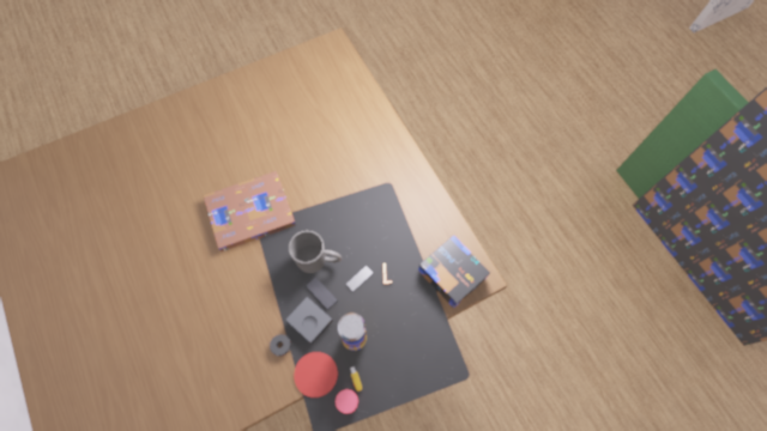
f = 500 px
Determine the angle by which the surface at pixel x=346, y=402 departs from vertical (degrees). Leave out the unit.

89

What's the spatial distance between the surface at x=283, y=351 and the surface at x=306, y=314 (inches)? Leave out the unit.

3.5

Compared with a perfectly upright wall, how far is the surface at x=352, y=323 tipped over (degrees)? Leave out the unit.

90

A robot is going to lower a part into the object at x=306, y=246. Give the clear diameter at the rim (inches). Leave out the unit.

2.7

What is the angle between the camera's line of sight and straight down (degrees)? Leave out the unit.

23

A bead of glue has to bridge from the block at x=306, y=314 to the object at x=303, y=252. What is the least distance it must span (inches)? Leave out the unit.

2.4

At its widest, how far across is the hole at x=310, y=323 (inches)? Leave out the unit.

1.3

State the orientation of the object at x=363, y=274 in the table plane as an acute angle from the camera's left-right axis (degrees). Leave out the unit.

44

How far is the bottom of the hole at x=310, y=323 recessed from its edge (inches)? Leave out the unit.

0.3

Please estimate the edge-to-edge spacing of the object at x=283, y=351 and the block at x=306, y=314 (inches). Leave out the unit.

0.9

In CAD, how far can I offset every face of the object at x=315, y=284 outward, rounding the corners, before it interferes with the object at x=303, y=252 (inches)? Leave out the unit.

0.5

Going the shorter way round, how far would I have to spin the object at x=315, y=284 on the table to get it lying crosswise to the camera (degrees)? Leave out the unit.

46

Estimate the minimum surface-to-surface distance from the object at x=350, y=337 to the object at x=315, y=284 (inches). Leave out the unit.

2.3

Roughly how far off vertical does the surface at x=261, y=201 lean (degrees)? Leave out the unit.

90

